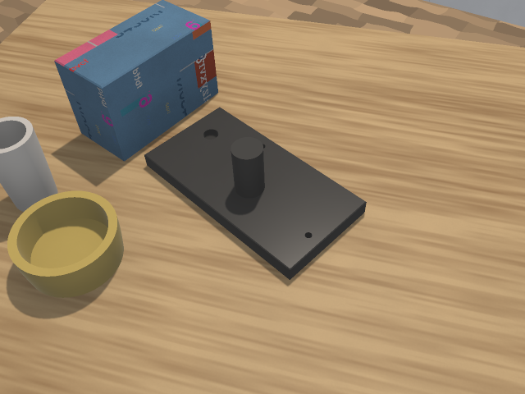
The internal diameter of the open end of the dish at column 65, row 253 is 0.048 m.
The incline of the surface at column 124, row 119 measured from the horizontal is 90 deg.
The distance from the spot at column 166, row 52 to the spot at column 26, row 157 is 0.106 m.
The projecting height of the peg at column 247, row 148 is 0.032 m.
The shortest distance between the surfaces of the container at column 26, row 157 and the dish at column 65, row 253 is 0.015 m.
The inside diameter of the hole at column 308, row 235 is 0.004 m.
